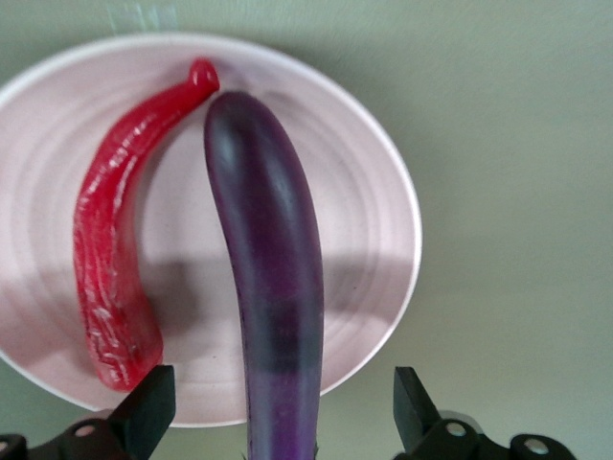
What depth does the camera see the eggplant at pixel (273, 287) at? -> about 5.7 in
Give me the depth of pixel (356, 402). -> about 10.4 in
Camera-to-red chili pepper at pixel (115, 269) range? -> about 6.4 in
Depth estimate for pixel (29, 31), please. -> about 5.3 in
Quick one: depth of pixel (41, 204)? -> about 6.1 in
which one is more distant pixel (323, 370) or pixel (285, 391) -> pixel (323, 370)
